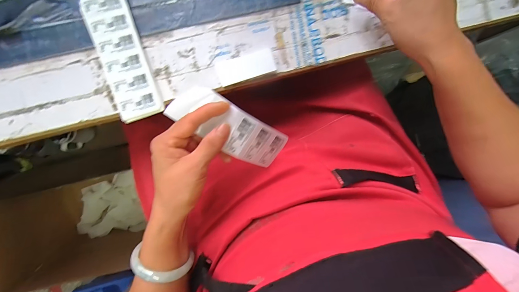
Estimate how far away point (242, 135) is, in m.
0.247
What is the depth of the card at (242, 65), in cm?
30.3
